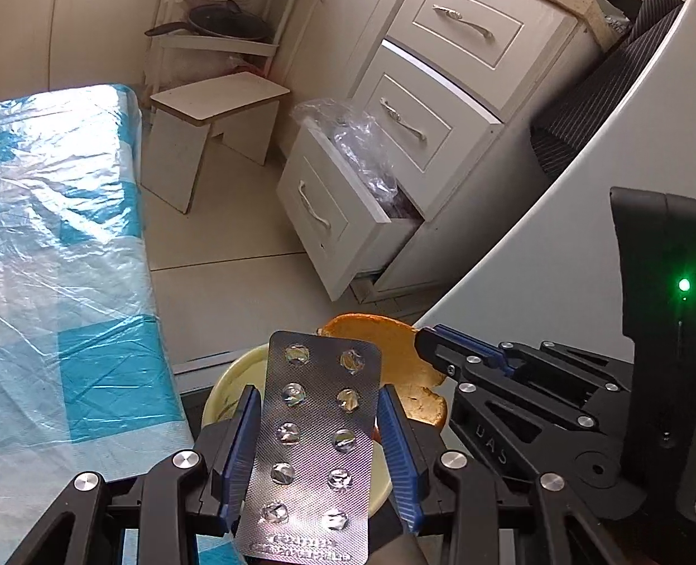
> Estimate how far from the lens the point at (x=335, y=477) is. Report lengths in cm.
10.2 cm.
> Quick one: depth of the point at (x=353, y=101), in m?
0.678 m.
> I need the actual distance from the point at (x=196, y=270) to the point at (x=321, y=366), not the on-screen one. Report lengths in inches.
25.3 in.
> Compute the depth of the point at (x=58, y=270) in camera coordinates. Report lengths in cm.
13.7 cm.
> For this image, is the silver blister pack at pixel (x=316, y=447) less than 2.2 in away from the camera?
No.
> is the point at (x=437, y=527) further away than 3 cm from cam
Yes.
